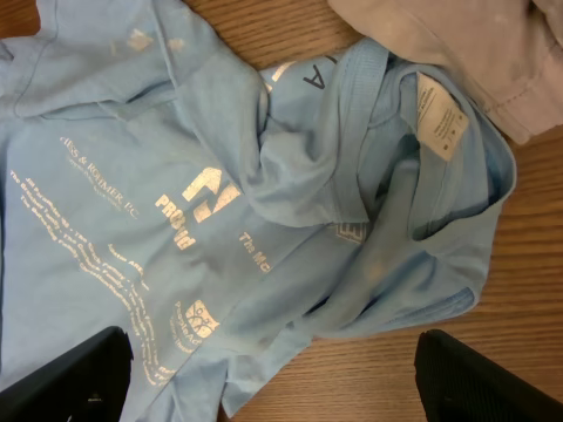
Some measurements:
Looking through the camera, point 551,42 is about 16.9 cm away.
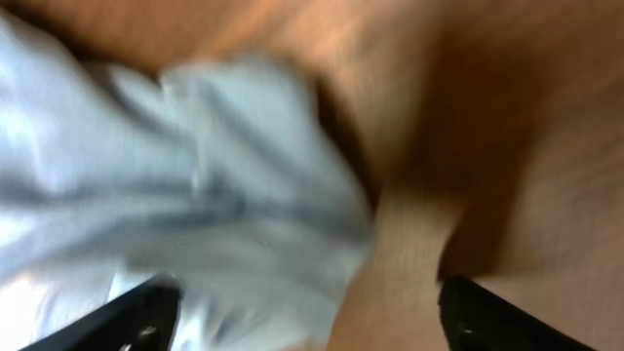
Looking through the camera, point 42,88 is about 9.2 cm away.
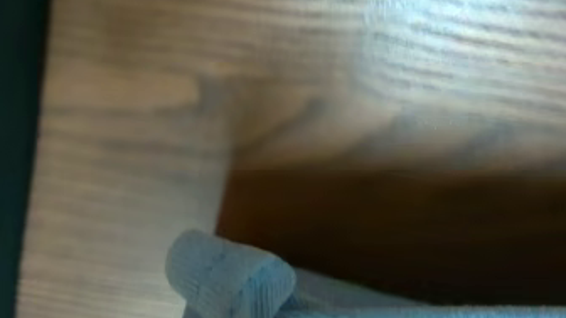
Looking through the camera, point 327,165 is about 18.8 cm away.
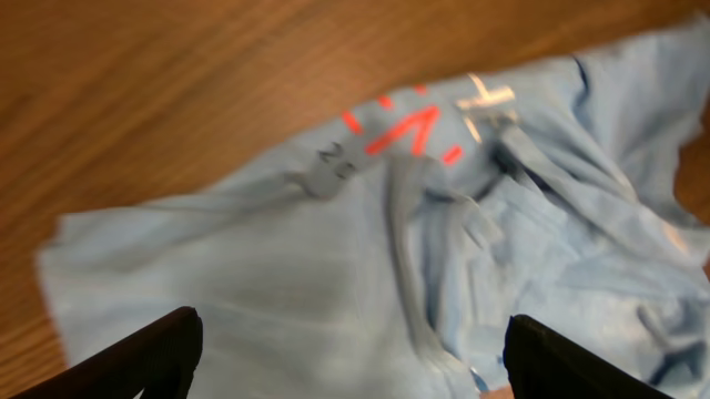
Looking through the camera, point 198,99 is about 22.4 cm away.
